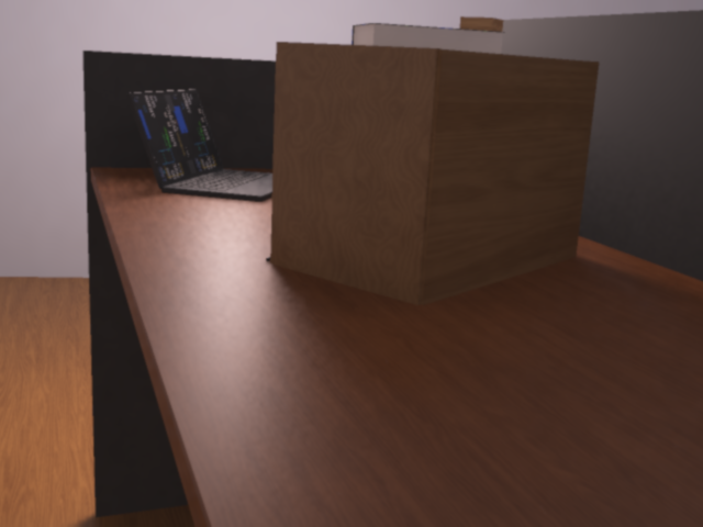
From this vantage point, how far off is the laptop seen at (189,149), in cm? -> About 174.5 centimeters.
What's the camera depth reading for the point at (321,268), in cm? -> That's 104.2 centimeters.
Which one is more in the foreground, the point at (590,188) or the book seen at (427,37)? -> Pretty sure it's the book seen at (427,37).
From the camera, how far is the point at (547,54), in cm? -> About 188.5 centimeters from the camera.
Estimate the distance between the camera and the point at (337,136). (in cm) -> Its depth is about 99.1 centimeters.
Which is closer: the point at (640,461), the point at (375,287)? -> That would be the point at (640,461).
